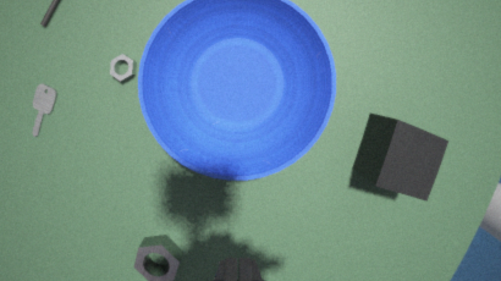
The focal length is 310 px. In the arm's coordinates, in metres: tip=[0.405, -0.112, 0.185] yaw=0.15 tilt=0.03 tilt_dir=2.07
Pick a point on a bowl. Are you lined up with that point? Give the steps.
Bowl: pixel (237, 83)
Spot straight below the gripper: (238, 191)
Gap right in the image: about -0.001 m
Gap up in the image: about 0.089 m
Image right, in the arm's axes = (cos(yaw), sin(yaw)) = (cos(0.15), sin(0.15)) = (0.989, 0.149)
Image up, in the arm's axes = (-sin(yaw), cos(yaw)) = (-0.149, 0.989)
Move = gap right * image right + gap up * image up = -0.001 * (0.989, 0.149) + 0.089 * (-0.149, 0.989) = (-0.014, 0.088) m
Goal = tip + move = (0.405, -0.112) + (-0.014, 0.088) = (0.391, -0.024) m
Distance to move = sqrt((-0.014)^2 + 0.088^2) = 0.089 m
Lined up (within 0.02 m)? 0.089 >= 0.02, so no
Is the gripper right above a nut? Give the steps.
Nut: pixel (154, 268)
Spot straight below the gripper: (238, 191)
Gap right in the image: about -0.079 m
Gap up in the image: about -0.074 m
Image right, in the arm's axes = (cos(yaw), sin(yaw)) = (cos(0.15), sin(0.15)) = (0.989, 0.149)
Image up, in the arm's axes = (-sin(yaw), cos(yaw)) = (-0.149, 0.989)
Move = gap right * image right + gap up * image up = -0.079 * (0.989, 0.149) + (-0.074) * (-0.149, 0.989) = (-0.067, -0.085) m
Goal = tip + move = (0.405, -0.112) + (-0.067, -0.085) = (0.338, -0.197) m
Distance to move = sqrt((-0.067)^2 + (-0.085)^2) = 0.108 m
Lined up (within 0.02 m)? 0.108 >= 0.02, so no
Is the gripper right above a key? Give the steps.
Key: pixel (43, 104)
Spot straight below the gripper: (238, 191)
Gap right in the image: about -0.177 m
Gap up in the image: about 0.082 m
Image right, in the arm's axes = (cos(yaw), sin(yaw)) = (cos(0.15), sin(0.15)) = (0.989, 0.149)
Image up, in the arm's axes = (-sin(yaw), cos(yaw)) = (-0.149, 0.989)
Move = gap right * image right + gap up * image up = -0.177 * (0.989, 0.149) + 0.082 * (-0.149, 0.989) = (-0.187, 0.055) m
Goal = tip + move = (0.405, -0.112) + (-0.187, 0.055) = (0.218, -0.057) m
Distance to move = sqrt((-0.187)^2 + 0.055^2) = 0.195 m
Lined up (within 0.02 m)? 0.195 >= 0.02, so no
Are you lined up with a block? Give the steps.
Block: pixel (400, 156)
Spot straight below the gripper: (238, 191)
Gap right in the image: about 0.116 m
Gap up in the image: about 0.043 m
Image right, in the arm's axes = (cos(yaw), sin(yaw)) = (cos(0.15), sin(0.15)) = (0.989, 0.149)
Image up, in the arm's axes = (-sin(yaw), cos(yaw)) = (-0.149, 0.989)
Move = gap right * image right + gap up * image up = 0.116 * (0.989, 0.149) + 0.043 * (-0.149, 0.989) = (0.108, 0.060) m
Goal = tip + move = (0.405, -0.112) + (0.108, 0.060) = (0.513, -0.052) m
Distance to move = sqrt(0.108^2 + 0.060^2) = 0.124 m
Lined up (within 0.02 m)? 0.124 >= 0.02, so no
